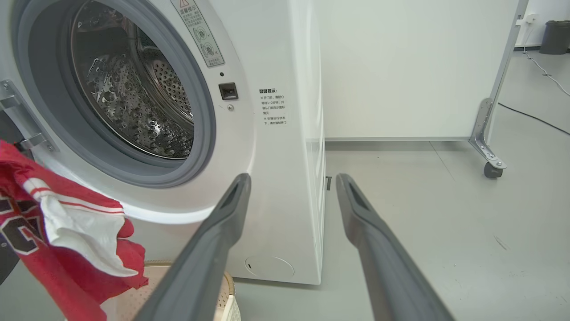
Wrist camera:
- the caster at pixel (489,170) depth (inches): 27.7
